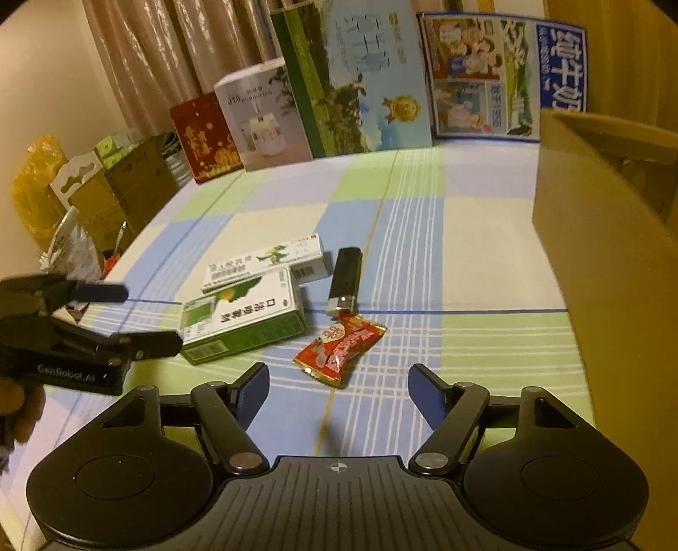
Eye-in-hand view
the lighter at pixel (x=342, y=299) range from camera: 27 cm.
the red candy packet at pixel (x=326, y=358) depth from viewpoint: 23 cm.
the brown cardboard carton at pixel (x=582, y=186) depth value: 16 cm.
